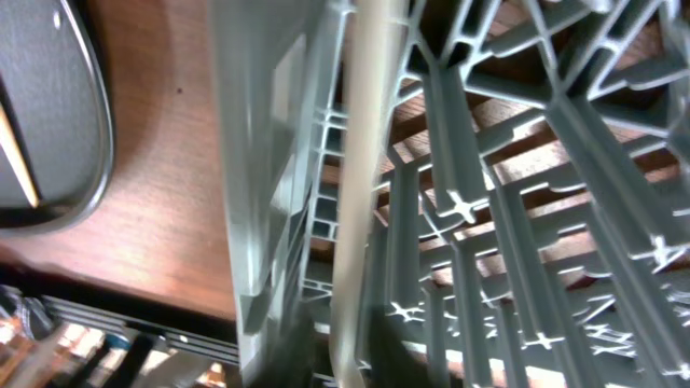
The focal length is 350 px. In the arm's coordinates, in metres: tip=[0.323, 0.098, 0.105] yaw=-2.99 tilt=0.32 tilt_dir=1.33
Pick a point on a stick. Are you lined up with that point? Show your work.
Stick: at (25, 182)
Going straight down, the gripper lands at: (371, 117)
Offset right in the image ~ -0.248 m
Offset up in the image ~ -0.073 m
Image right, in the arm's axes = (cos(yaw), sin(yaw)) = (cos(-2.99), sin(-2.99)) = (-0.989, -0.151)
Image up, in the arm's axes = (-sin(yaw), cos(yaw)) = (0.151, -0.989)
Move = offset right * image right + offset up * image up = -0.248 * (-0.989, -0.151) + (-0.073) * (0.151, -0.989) = (0.234, 0.110) m
Target = tip + move = (0.323, 0.098) + (0.234, 0.110) = (0.557, 0.208) m
Distance to move = sqrt(0.234**2 + 0.110**2) = 0.259 m
Lined up (within 0.02 m)? 0.259 >= 0.02, so no
